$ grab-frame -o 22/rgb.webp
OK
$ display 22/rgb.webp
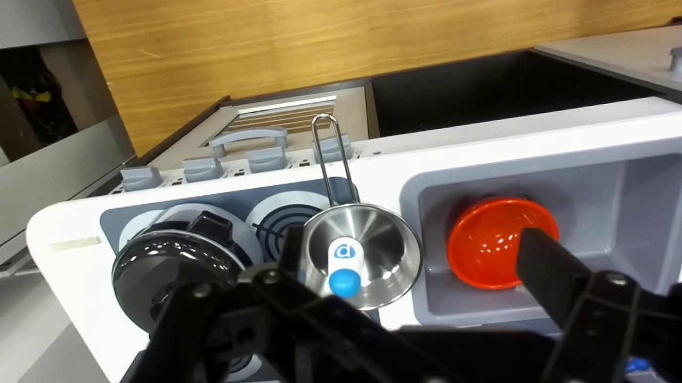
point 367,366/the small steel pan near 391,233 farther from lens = small steel pan near 391,233
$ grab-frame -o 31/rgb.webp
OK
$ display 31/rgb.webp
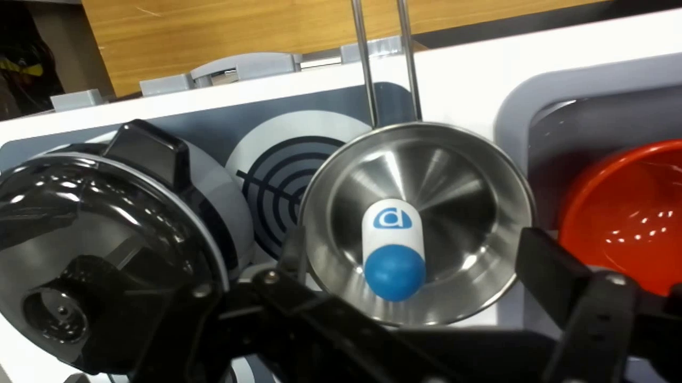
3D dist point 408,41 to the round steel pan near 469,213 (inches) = 4.0
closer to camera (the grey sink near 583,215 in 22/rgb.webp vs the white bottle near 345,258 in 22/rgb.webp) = white bottle
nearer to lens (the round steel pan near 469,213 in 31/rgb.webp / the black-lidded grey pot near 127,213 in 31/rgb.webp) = black-lidded grey pot
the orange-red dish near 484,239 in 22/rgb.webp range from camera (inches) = 17.0
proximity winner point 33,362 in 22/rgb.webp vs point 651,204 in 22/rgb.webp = point 651,204 in 22/rgb.webp
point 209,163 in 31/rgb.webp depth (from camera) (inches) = 8.1
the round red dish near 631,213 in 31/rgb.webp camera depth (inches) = 10.5
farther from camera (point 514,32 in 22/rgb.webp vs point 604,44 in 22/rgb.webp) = point 514,32 in 22/rgb.webp
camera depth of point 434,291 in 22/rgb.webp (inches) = 17.4
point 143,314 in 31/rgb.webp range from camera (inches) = 7.3
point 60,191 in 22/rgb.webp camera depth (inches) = 32.9
